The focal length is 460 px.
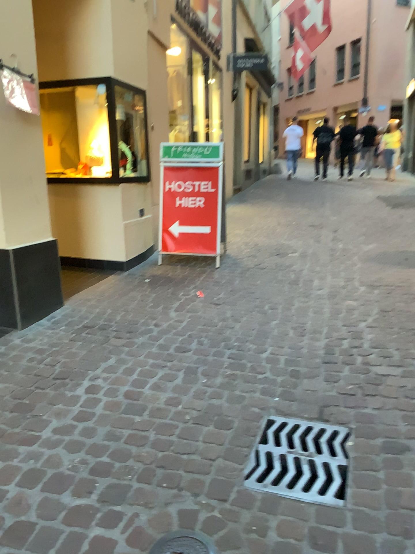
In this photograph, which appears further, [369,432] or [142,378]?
[142,378]

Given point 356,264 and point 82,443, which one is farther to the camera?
point 356,264

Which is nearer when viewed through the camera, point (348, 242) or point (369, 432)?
point (369, 432)

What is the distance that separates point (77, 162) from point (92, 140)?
0.28 m

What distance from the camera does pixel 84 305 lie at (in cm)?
338

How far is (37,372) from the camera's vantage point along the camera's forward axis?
243 cm

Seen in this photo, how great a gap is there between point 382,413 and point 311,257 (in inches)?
101

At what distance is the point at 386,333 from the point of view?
280 cm

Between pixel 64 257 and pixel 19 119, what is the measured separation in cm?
177

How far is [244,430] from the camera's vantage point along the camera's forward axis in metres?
1.96

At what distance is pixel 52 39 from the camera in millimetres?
4121

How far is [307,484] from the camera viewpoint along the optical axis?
1.63 m

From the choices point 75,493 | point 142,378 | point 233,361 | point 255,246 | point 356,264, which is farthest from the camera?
point 255,246

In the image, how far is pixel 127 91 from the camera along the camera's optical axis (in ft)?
13.4

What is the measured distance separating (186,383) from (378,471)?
0.99m

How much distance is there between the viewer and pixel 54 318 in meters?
3.12

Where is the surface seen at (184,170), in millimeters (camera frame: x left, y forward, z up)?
(225, 4512, 981)

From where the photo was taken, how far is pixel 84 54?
13.3 feet

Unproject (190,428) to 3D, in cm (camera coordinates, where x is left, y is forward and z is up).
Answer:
(7, 196, -67)

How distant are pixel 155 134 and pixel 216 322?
2.42 metres

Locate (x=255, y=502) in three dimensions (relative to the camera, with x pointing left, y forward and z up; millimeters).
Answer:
(-164, 1551, -780)

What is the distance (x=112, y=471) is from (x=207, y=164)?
3296 mm

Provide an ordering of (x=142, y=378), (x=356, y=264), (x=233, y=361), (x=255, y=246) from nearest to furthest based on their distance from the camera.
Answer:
1. (x=142, y=378)
2. (x=233, y=361)
3. (x=356, y=264)
4. (x=255, y=246)
